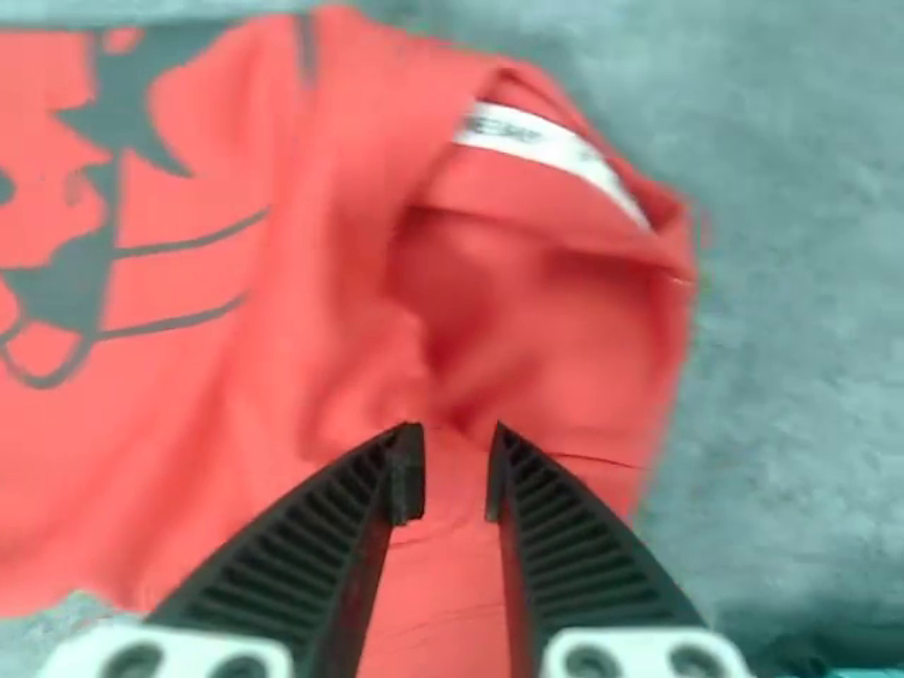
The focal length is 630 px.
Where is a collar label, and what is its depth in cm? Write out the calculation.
Pixel: (544, 141)
Edge pixels: (468, 115), (624, 187)
Apparent size = sqrt((624 - 468)^2 + (187 - 115)^2) = 172 px
True size ≈ 4.2 cm
Depth = focal length * true size / apparent size = 630 * 4.2 / 172 = 15.4 cm
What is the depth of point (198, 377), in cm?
16.9
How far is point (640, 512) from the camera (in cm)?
18.8
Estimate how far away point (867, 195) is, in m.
0.168
